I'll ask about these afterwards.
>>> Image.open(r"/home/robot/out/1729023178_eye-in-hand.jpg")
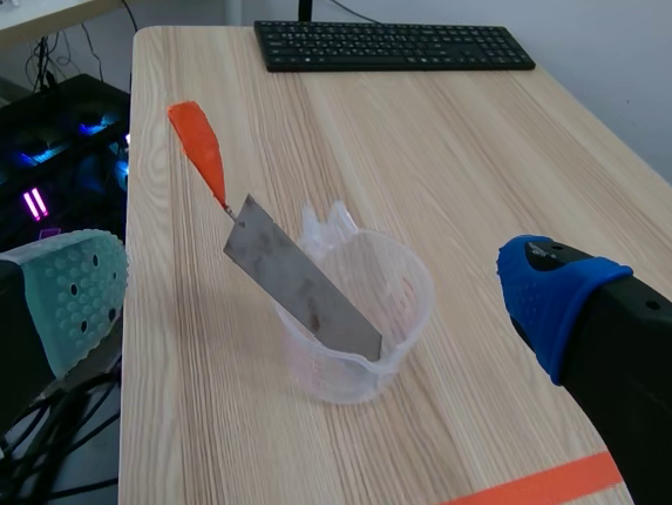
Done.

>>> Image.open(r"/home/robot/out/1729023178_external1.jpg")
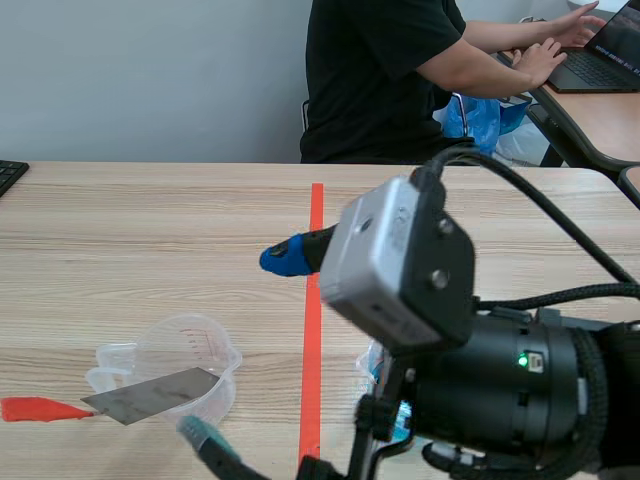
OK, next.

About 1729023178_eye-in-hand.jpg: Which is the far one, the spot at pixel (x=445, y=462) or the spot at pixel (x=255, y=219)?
spot at pixel (x=445, y=462)
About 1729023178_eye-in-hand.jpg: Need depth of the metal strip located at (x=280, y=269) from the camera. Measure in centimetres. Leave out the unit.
25.8
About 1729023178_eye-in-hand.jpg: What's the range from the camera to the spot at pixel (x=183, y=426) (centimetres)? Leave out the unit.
28.7
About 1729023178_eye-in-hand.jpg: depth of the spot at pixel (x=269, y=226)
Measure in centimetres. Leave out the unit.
25.4
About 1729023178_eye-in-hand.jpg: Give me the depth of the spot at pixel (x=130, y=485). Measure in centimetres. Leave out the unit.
26.4
